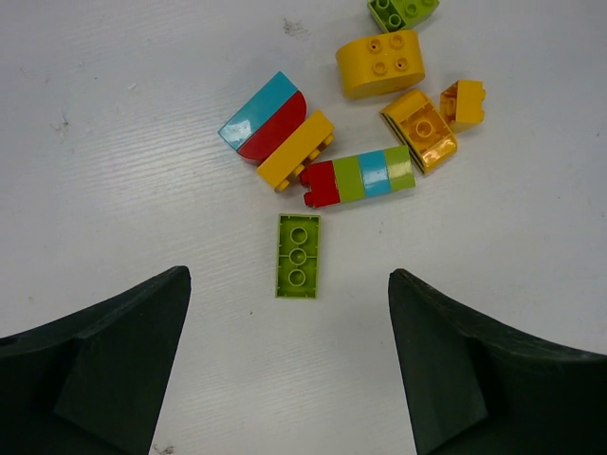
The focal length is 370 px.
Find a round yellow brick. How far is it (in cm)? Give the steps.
Pixel: (379, 63)
Edge pixels: (339, 72), (421, 56)
Apparent size = sqrt((421 - 339)^2 + (72 - 56)^2) = 84 px
Physical size: about 5.9 cm
Distance from the camera = focal length * physical size / apparent size = 370 * 5.9 / 84 = 26.0 cm
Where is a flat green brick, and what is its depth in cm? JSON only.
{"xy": [298, 255], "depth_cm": 28.1}
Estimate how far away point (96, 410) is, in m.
0.083
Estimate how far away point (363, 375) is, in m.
0.305
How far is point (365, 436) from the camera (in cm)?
30.8
